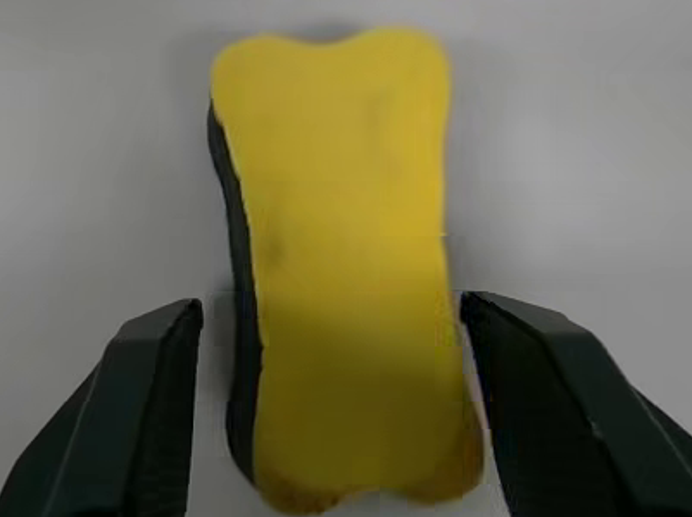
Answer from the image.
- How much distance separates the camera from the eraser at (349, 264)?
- 9.9 centimeters
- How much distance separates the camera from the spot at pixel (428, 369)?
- 9.8 centimeters
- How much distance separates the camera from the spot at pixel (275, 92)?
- 10.3 centimeters
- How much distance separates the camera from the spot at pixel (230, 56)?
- 10.4 centimeters
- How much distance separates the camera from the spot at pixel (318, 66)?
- 10.5 centimeters
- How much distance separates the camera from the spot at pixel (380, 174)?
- 10.2 centimeters
